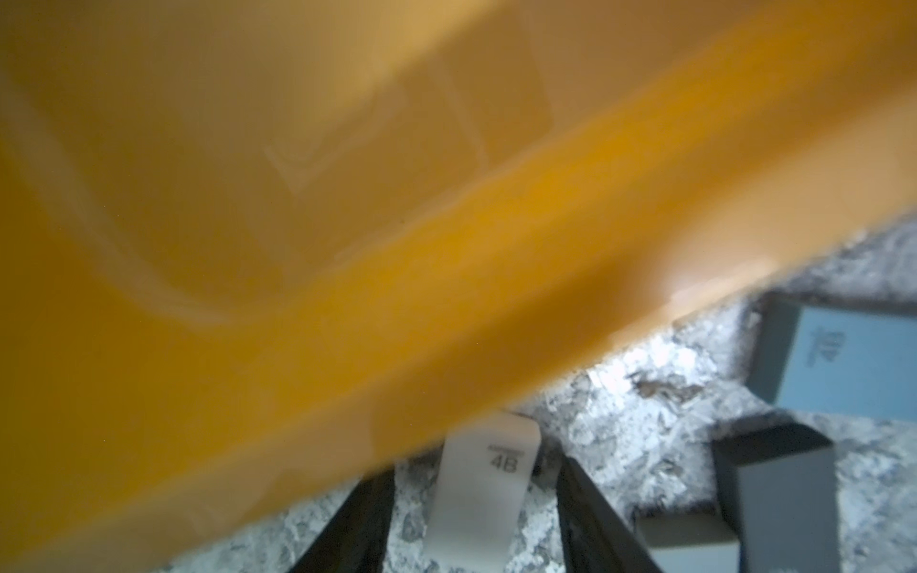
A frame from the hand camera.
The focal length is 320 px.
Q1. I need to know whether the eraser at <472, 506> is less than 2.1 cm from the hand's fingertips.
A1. yes

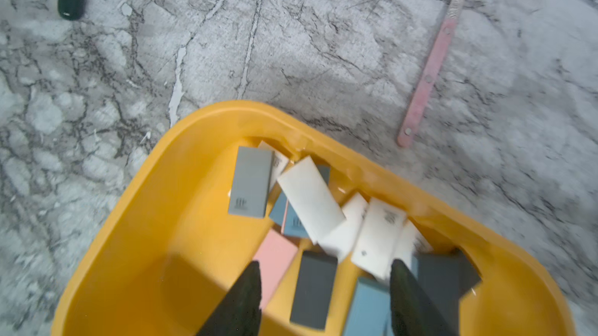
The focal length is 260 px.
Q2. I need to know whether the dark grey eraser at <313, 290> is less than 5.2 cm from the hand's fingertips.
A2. no

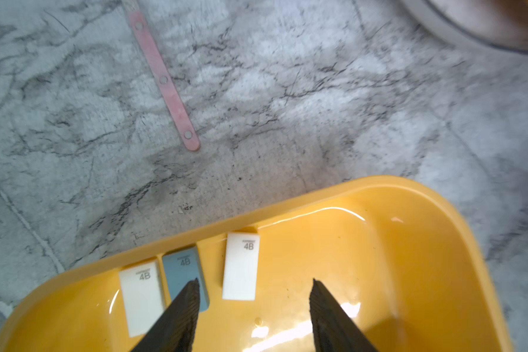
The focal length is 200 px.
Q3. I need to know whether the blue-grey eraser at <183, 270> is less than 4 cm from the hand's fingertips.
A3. no

